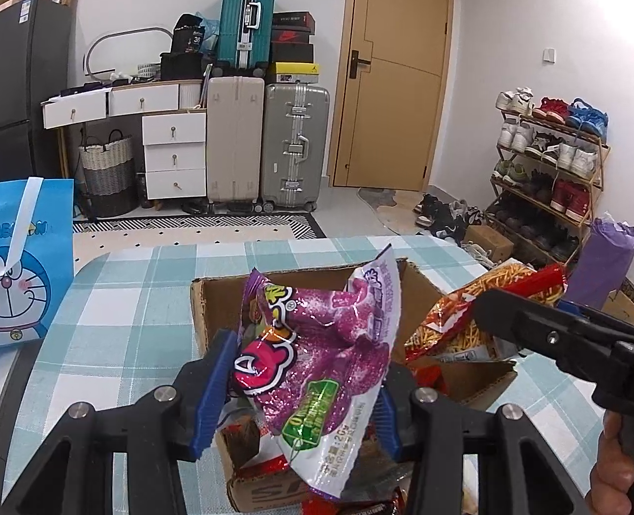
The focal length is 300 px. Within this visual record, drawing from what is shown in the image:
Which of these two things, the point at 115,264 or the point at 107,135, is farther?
the point at 107,135

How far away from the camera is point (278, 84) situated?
5.876ft

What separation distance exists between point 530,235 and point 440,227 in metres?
0.751

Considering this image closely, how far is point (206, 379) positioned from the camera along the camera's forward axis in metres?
0.082

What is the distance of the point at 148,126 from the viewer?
167.1 centimetres

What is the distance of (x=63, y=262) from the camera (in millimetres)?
428

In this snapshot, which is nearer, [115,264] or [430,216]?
[115,264]

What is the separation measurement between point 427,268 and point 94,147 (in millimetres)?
2183

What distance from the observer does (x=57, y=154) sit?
5.432 ft

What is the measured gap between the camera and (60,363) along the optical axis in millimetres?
287

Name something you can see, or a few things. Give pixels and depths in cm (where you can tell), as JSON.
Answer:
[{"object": "blue cartoon tote", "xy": [10, 264]}, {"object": "purple snack bag", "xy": [330, 343], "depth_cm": 12.0}]

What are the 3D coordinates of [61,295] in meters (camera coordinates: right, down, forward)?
(-0.491, 0.074, 0.430)

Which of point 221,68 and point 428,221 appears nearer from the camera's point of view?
point 221,68

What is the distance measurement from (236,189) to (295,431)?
2.137 m

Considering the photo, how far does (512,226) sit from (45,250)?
2.431 meters

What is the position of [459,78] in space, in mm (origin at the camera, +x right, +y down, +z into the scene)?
(1483, -1796, 2443)

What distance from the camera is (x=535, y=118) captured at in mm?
1492

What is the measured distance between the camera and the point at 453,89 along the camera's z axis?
100.68 inches
